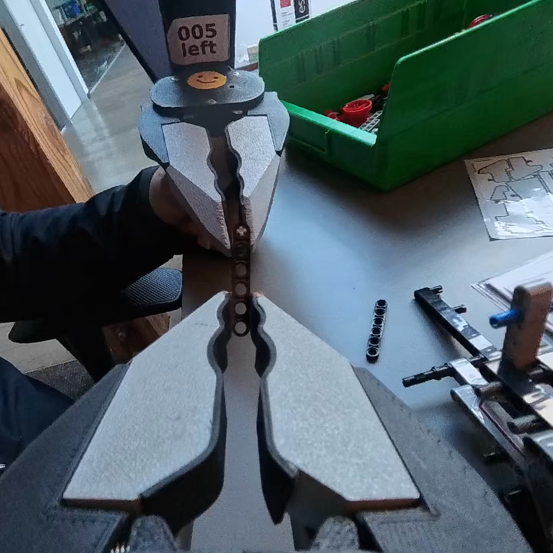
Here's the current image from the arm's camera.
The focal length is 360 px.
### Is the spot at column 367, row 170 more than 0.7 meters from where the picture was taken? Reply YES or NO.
NO

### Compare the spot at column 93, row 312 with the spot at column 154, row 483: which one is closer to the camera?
the spot at column 154, row 483

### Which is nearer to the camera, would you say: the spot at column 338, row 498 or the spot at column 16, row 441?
the spot at column 338, row 498

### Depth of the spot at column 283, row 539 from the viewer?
0.148 meters

